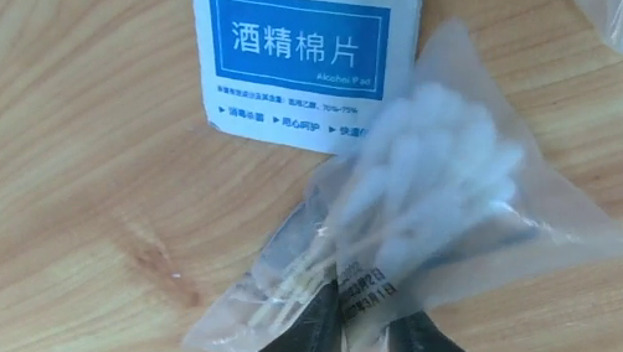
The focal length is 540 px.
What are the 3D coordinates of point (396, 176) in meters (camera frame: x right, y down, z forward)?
(0.020, 0.000, 0.123)

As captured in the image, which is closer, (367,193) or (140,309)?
(367,193)

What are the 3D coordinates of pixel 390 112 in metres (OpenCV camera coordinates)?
(0.018, -0.014, 0.120)

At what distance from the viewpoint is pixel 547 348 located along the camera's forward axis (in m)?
0.139

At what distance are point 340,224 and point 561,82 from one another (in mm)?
60

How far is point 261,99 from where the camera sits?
12.9cm

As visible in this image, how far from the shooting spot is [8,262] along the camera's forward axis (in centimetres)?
19.4

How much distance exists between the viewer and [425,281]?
12.9 cm

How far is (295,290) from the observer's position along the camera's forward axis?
0.149 metres

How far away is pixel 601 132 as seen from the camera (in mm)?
110

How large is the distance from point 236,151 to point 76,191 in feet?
0.188

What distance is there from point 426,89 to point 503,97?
1.7 centimetres

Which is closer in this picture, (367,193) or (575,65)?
(575,65)

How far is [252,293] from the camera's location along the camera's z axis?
16.1cm

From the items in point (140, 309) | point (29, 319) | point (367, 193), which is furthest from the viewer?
point (29, 319)

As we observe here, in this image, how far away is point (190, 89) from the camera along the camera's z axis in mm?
138

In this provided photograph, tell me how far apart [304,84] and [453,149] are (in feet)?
0.119

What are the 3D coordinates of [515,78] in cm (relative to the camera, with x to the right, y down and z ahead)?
(4.3, -2.1, 11.1)

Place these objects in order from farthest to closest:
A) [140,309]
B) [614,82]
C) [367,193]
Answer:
1. [140,309]
2. [367,193]
3. [614,82]

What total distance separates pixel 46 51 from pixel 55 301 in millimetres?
94

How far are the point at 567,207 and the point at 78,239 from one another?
0.479 feet

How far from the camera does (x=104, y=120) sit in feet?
0.497

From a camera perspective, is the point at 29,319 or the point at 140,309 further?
the point at 29,319
